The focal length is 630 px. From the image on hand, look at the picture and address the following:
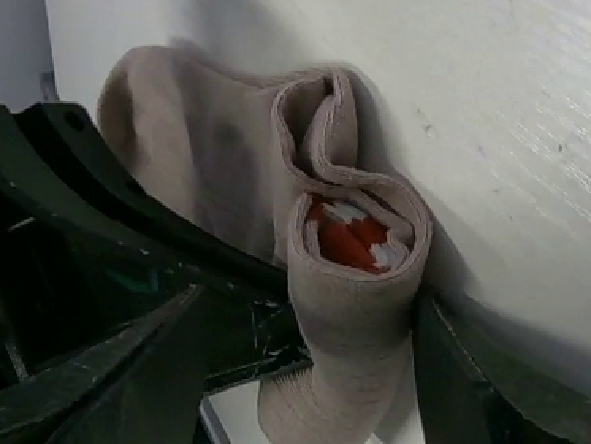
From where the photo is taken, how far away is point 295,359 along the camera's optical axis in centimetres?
16.7

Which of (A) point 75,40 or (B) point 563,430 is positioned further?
(A) point 75,40

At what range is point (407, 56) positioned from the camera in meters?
0.134

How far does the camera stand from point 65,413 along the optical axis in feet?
0.254

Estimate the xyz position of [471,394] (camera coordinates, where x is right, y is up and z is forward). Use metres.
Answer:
(0.024, -0.023, 0.084)

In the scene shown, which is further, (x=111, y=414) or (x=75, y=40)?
(x=75, y=40)

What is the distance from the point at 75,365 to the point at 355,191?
7.7 centimetres

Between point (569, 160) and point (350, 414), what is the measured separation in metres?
0.089

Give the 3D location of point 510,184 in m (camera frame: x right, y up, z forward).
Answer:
(0.041, 0.007, 0.116)

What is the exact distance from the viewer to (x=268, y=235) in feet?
0.666

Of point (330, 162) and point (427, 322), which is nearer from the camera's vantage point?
point (427, 322)

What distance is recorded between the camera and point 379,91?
0.478 ft

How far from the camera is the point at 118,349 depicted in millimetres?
104

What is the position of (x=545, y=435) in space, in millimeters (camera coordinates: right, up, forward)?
(26, -22, 63)

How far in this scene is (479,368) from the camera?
0.092 m

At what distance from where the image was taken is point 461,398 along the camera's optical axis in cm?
8.9

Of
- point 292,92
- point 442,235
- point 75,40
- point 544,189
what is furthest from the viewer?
point 75,40

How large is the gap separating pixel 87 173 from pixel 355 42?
3.74 inches

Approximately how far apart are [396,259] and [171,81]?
124 millimetres

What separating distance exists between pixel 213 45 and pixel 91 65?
0.728 ft

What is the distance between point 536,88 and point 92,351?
87mm

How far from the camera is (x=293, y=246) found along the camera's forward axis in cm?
14.1

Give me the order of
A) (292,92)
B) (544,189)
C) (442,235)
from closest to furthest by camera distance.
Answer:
(544,189) → (442,235) → (292,92)
